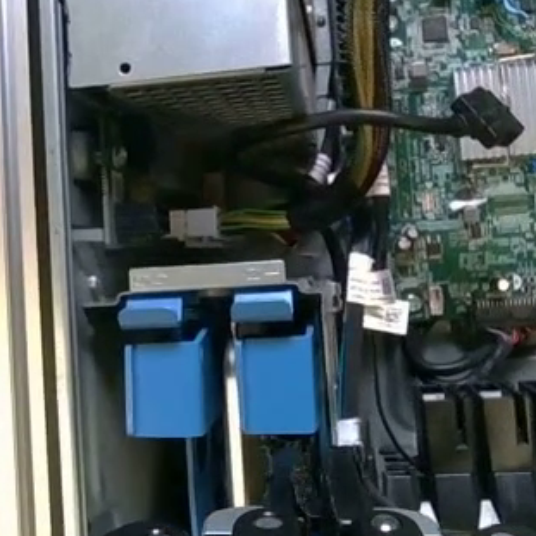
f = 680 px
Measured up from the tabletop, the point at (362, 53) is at 9.9 centimeters.
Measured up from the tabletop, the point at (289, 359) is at 15.6 centimeters.
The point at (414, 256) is 1.8 centimeters above the tabletop.
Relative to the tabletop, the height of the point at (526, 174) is 1.7 centimeters.
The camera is 34.3 centimeters above the tabletop.
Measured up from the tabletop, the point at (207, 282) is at 15.7 centimeters.
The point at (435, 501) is 9.6 centimeters above the tabletop.
